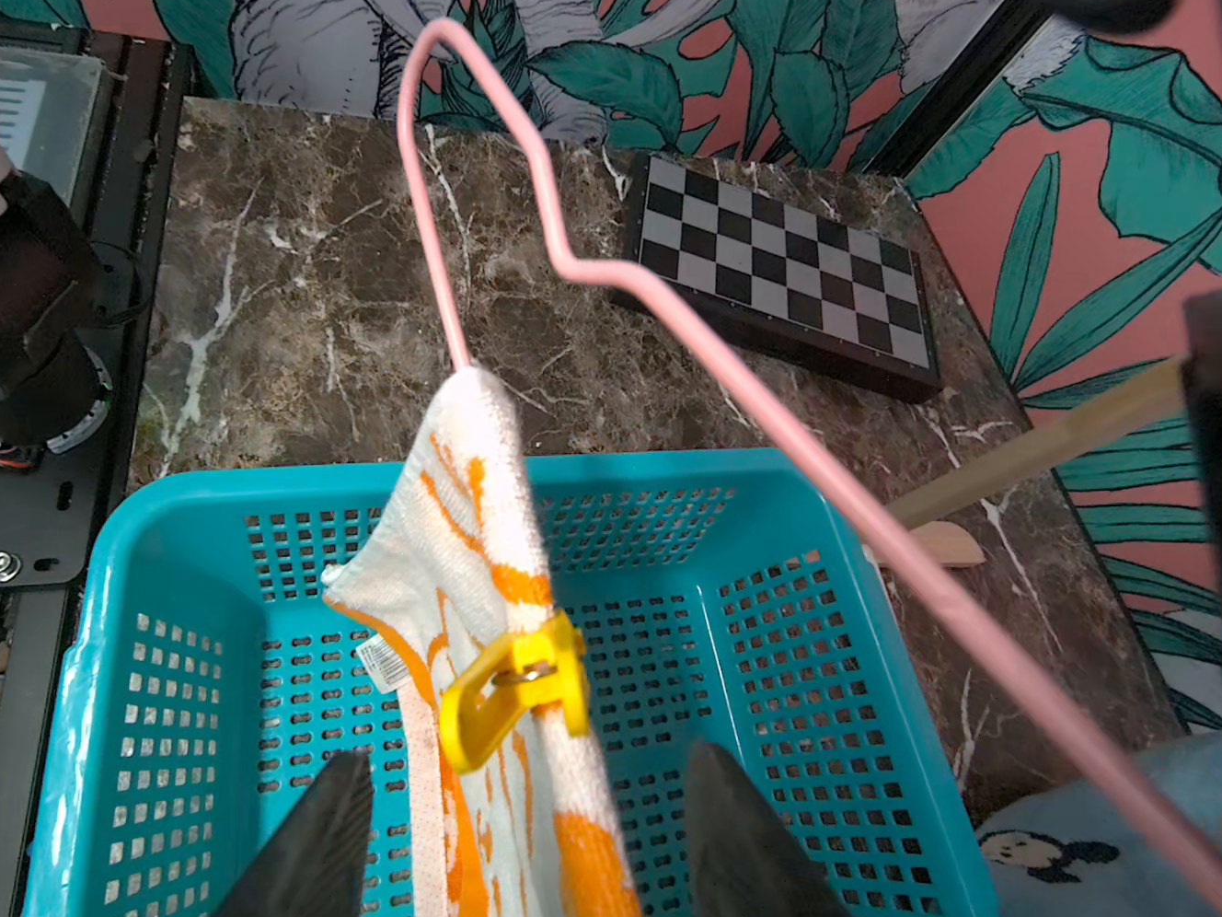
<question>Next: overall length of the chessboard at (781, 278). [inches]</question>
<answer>It's 10.8 inches long.</answer>
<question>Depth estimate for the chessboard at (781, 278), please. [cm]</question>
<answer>Its depth is about 50.6 centimeters.</answer>
